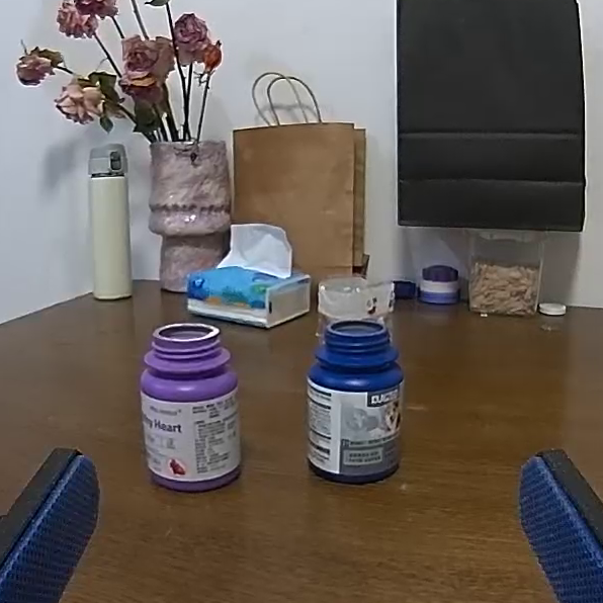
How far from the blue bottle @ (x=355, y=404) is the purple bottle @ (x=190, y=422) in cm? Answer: 10.2 cm
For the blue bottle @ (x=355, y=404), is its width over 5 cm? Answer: yes
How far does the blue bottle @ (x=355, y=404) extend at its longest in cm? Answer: 10.7 cm
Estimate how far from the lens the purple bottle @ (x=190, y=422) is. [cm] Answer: 36.8 cm
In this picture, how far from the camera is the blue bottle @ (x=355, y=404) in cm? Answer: 38.1 cm
